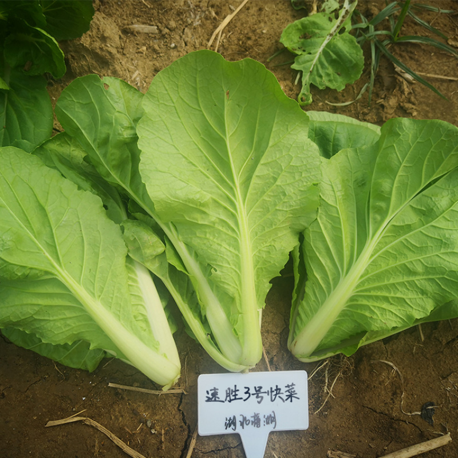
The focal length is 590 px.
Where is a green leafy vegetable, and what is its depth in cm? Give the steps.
Pixel: (207, 184)
Edge pixels: (161, 71), (260, 355)
Size in pixels = sqrt((260 - 161)^2 + (355 - 71)^2) = 301 px
True size: about 25.6 cm
Depth = focal length * true size / size in pixels = 590 * 25.6 / 301 = 50.2 cm
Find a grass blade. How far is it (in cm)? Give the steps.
Pixel: (407, 68)
Edge pixels: (374, 42), (447, 99)
Size in pixels = sqrt((447 - 374)^2 + (99 - 42)^2) = 93 px
True size: about 9.8 cm
Depth = focal length * true size / size in pixels = 590 * 9.8 / 93 = 62.2 cm
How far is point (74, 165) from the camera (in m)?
0.534
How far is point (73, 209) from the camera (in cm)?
49.3
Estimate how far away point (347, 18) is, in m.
0.627
